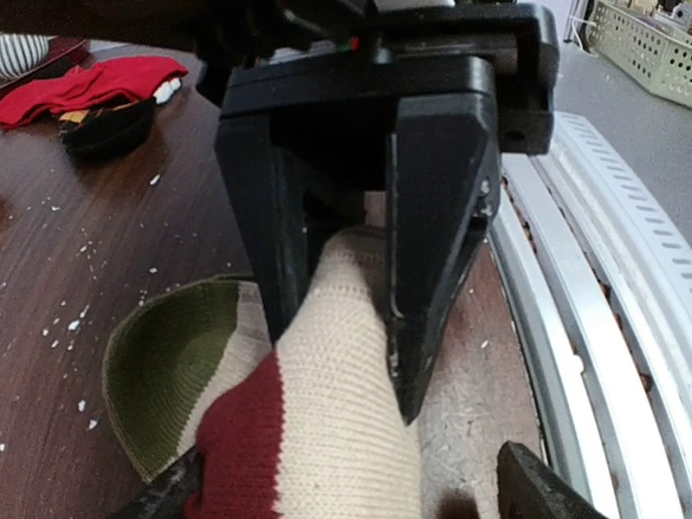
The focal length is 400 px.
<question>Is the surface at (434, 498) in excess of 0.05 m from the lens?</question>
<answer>Yes.</answer>
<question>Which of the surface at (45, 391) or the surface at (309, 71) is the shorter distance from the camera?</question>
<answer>The surface at (309, 71).</answer>
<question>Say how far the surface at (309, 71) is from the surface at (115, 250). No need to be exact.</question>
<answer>0.14 m.</answer>
